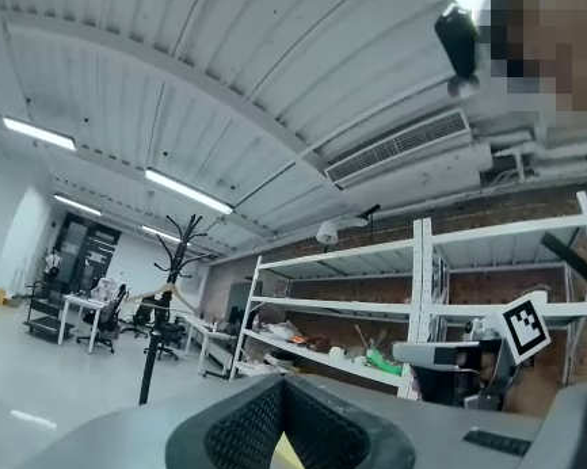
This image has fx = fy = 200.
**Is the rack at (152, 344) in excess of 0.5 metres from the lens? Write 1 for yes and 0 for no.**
1

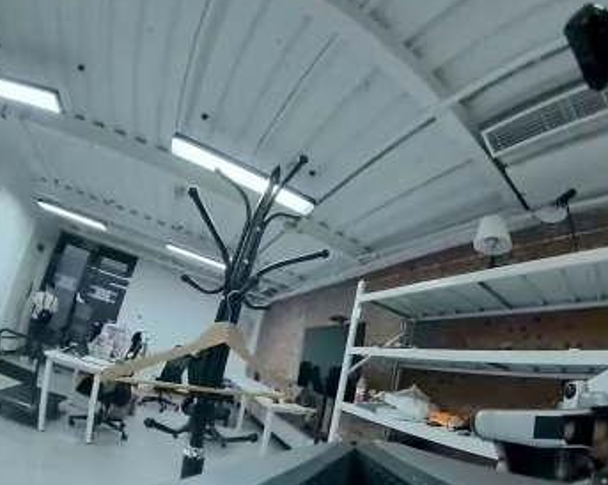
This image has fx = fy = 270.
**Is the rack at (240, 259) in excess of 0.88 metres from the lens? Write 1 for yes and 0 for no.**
0

